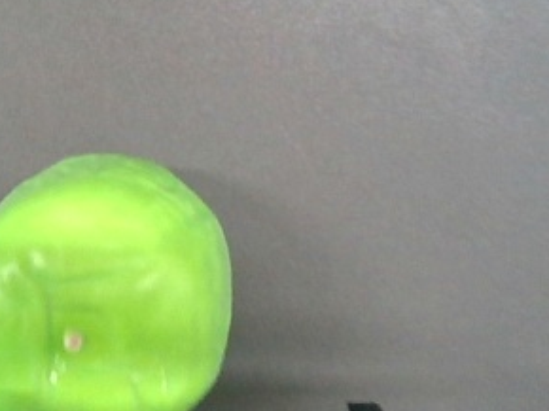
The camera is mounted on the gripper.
**Question:** I'd like to know the distance between the apple at column 93, row 302 and point column 343, row 6. (in centimetres) Just the number.
**Answer:** 12.7

**Question:** Depth reading at the apple at column 93, row 302, in centimetres? Just the number.
**Answer:** 13.8

**Question:** At what distance from the camera does point column 218, row 271 appear, in centimetres? Just the number.
**Answer:** 17.1

**Question:** please estimate depth for point column 169, row 196
(in centimetres) Just the number.
**Answer:** 16.3

**Question:** Distance from point column 235, row 398 to point column 6, row 266, in centimetres? Just the number.
**Answer:** 11.2

**Question:** Give me the range from the camera to point column 311, row 273. (in centimetres) Just the number.
**Answer:** 22.9

